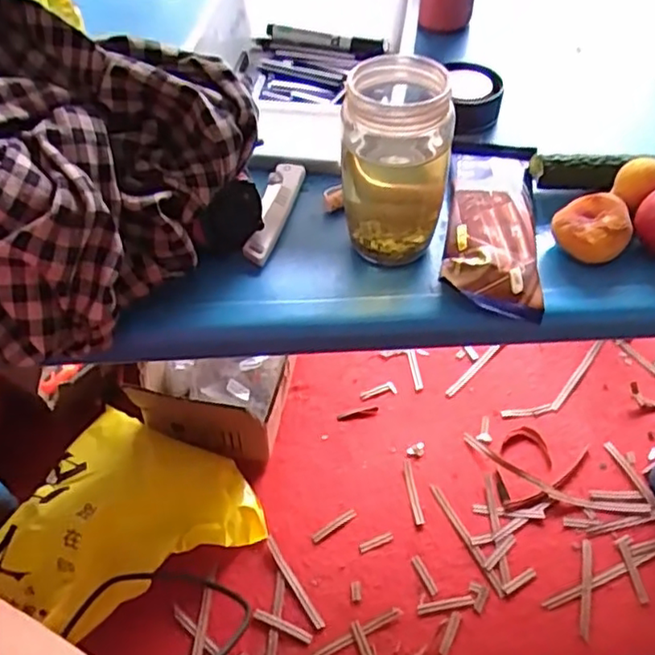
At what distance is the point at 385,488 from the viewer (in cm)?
89.7

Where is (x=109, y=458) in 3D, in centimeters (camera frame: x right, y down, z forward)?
(-26.8, 16.2, 79.5)

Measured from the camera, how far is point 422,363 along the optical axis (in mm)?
1007

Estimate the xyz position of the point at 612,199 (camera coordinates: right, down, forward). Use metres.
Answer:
(0.218, -0.097, 0.491)

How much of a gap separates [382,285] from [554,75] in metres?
0.658

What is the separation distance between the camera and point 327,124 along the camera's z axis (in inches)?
20.47

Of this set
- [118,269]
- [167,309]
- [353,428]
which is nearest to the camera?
[118,269]

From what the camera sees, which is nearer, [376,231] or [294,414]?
[376,231]

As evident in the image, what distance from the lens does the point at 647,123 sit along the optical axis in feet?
3.768

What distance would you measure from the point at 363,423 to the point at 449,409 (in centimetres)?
13.5

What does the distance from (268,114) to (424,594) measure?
1.990ft

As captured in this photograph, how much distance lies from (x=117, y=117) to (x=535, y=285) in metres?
0.309

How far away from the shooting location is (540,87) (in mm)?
952

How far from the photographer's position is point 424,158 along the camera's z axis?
433mm

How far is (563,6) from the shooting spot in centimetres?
93.5

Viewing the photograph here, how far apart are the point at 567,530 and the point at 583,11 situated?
76.5 centimetres

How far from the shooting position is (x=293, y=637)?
768mm

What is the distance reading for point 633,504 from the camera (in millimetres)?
874

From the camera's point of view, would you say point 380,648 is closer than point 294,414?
Yes

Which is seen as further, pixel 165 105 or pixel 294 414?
pixel 294 414

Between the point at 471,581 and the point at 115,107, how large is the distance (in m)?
0.690

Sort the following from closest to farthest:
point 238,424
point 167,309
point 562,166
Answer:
point 167,309 → point 562,166 → point 238,424

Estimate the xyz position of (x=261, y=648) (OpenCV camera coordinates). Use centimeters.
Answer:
(-7.9, 38.3, 75.8)
